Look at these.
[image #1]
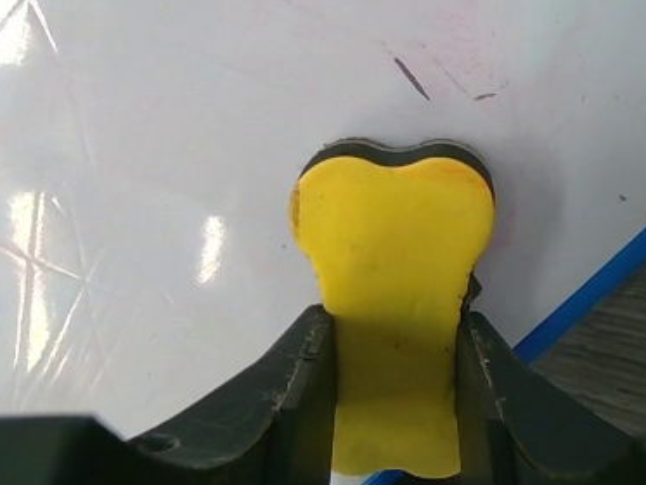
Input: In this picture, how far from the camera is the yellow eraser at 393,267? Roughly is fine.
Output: 13 cm
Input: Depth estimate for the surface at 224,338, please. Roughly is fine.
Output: 17 cm
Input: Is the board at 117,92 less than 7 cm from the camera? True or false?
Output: false
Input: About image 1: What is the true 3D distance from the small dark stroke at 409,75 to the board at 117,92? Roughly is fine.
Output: 7 cm
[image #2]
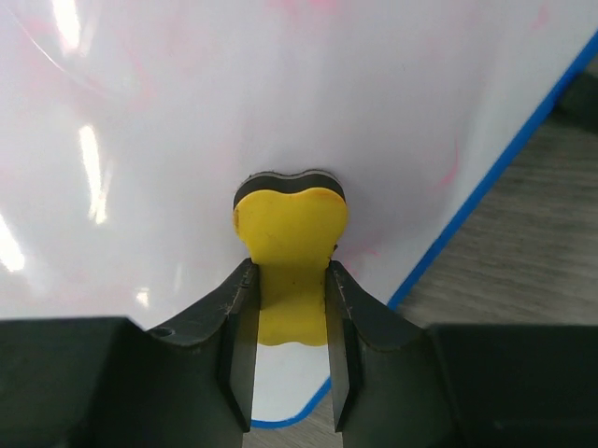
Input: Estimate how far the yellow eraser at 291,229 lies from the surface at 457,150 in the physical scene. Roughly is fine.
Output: 8 cm
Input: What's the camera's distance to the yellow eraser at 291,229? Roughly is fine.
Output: 13 cm
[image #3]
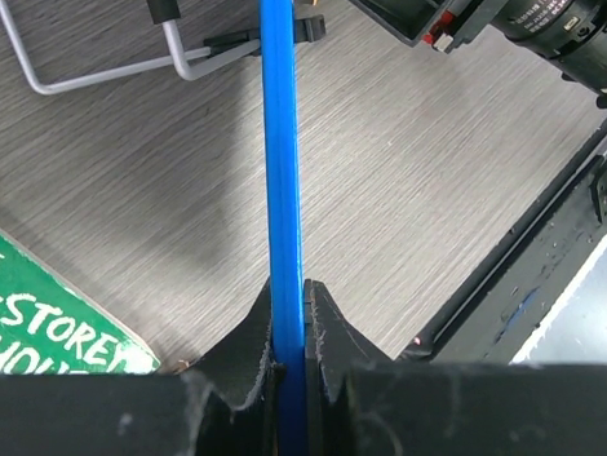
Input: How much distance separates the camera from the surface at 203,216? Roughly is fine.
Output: 31 cm
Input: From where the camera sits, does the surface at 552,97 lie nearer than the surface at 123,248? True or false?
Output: false
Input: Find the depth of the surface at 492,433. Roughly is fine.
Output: 3 cm
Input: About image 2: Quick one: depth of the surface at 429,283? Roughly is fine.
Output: 19 cm
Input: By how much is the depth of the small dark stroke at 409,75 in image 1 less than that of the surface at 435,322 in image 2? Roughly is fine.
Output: 5 cm
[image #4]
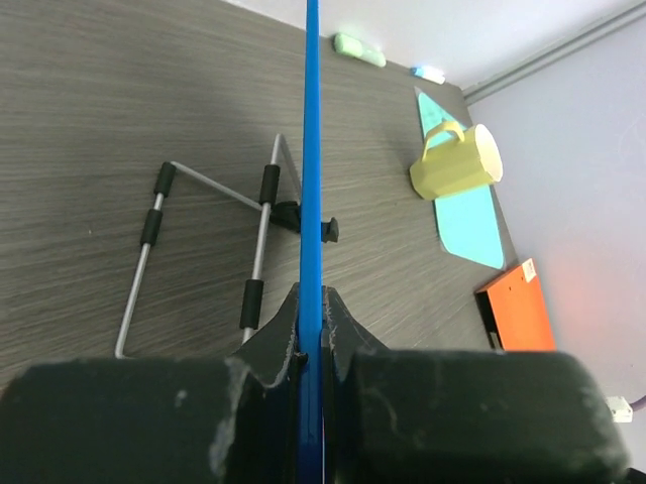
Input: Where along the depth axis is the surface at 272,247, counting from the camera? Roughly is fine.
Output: 37 cm
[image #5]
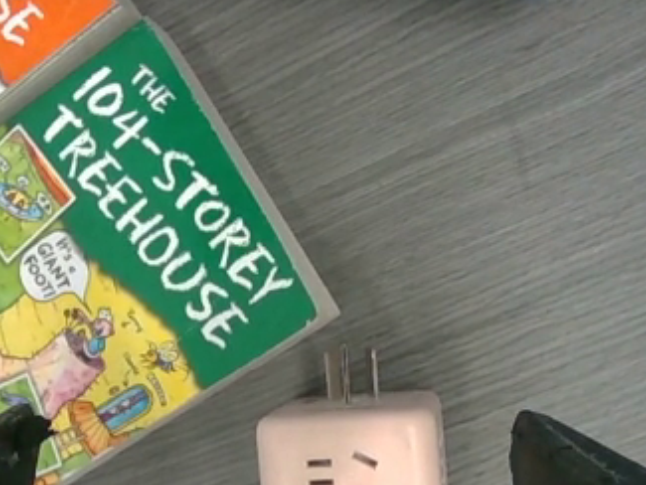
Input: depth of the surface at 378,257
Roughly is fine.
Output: 29 cm
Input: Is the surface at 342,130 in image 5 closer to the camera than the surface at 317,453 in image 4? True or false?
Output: false
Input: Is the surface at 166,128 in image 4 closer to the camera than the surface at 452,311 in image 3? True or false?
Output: true
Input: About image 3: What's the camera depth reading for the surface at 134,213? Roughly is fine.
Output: 29 cm
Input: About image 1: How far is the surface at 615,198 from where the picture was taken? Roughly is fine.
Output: 14 cm
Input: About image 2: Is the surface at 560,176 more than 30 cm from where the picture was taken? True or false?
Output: false
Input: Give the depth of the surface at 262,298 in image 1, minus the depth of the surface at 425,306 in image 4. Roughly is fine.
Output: -37 cm
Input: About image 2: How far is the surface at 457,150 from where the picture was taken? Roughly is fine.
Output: 15 cm
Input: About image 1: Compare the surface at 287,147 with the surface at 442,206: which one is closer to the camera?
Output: the surface at 442,206
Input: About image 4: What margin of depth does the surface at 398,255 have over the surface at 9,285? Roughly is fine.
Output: 30 cm
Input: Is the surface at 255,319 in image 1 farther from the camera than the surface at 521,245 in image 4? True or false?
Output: false
